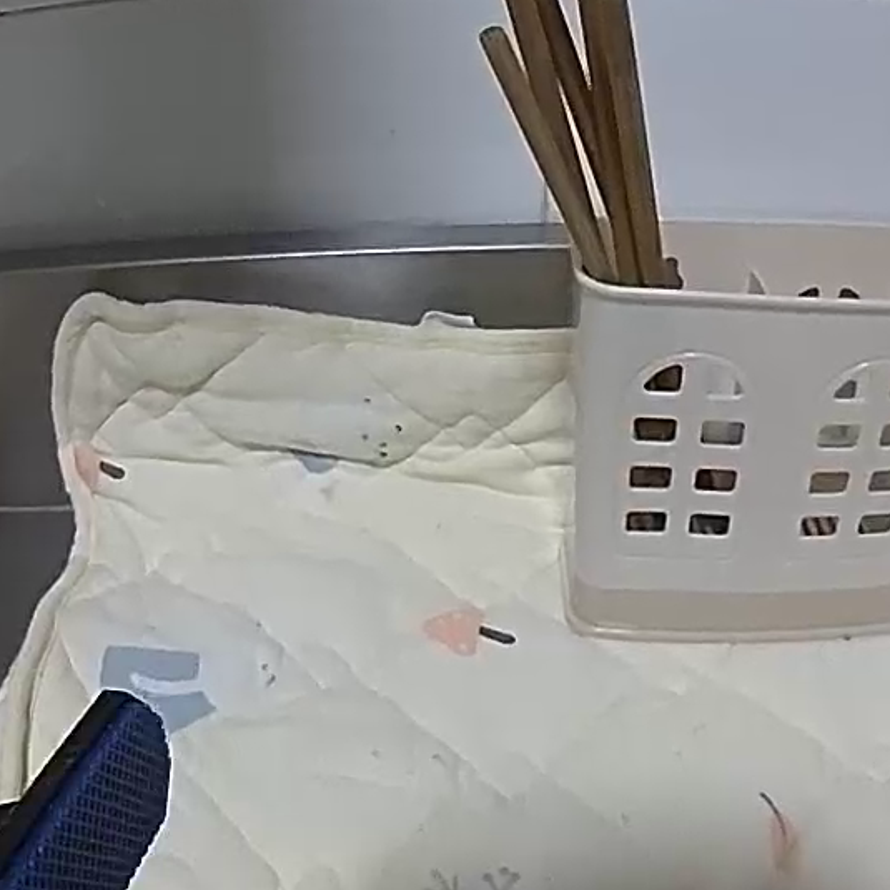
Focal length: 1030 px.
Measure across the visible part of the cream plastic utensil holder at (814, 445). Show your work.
Real size ≈ 15.3 cm
Opposite edges: (826, 632), (834, 227)
Apparent size = √((834 − 826)² + (632 − 227)²) = 405 px
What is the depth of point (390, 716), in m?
0.337
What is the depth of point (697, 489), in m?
0.347
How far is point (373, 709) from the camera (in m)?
0.339
